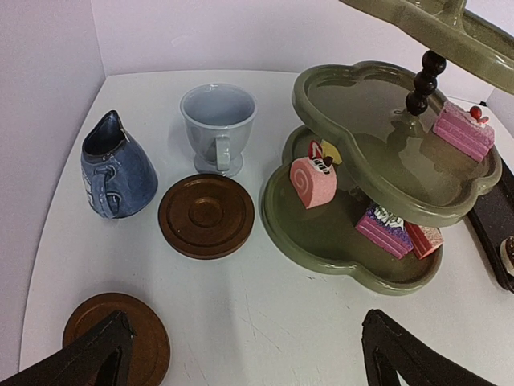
Operator: in camera coordinates (x right, y up, z backward), what is the position of the pink roll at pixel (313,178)? use centimeters.
Robot: [7.3, 1.0, -30.5]
Operator: Tell me where the dark-blue cup is, measured from the fingertips: x, y, z in centimeters, camera axes x right, y up, z backward.
Robot: [-13.5, 6.9, -16.7]
